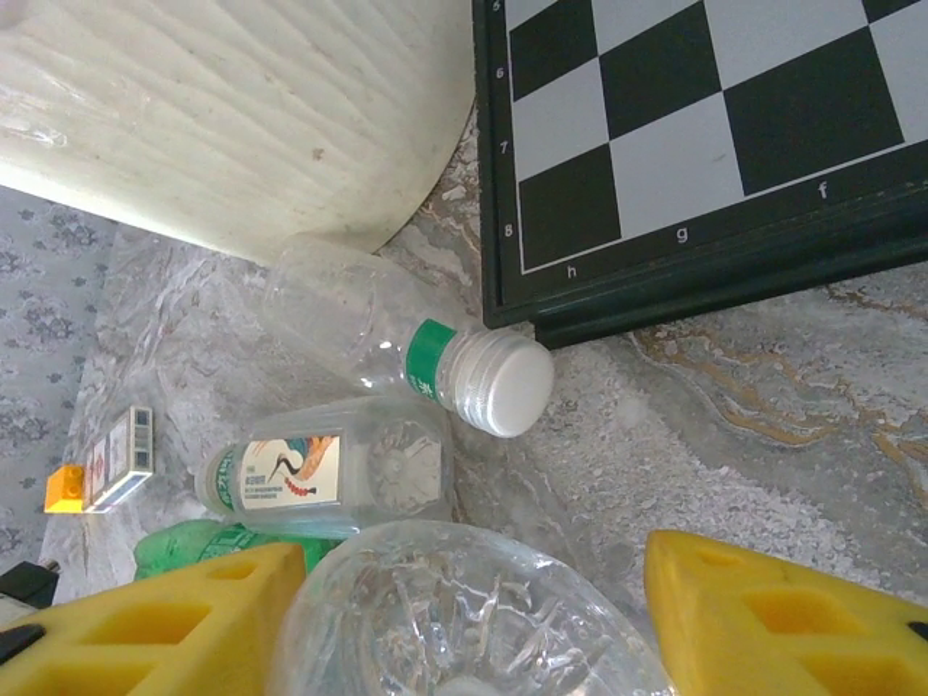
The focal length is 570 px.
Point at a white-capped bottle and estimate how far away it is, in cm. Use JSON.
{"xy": [342, 305], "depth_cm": 25.5}
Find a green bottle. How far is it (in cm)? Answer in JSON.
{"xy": [189, 543], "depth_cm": 28.7}
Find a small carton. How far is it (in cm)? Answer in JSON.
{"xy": [121, 464], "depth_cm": 45.4}
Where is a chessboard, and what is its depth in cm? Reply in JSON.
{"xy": [690, 155], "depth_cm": 18.4}
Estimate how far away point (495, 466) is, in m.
0.252
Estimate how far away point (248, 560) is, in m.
0.081
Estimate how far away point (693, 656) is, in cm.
7.2
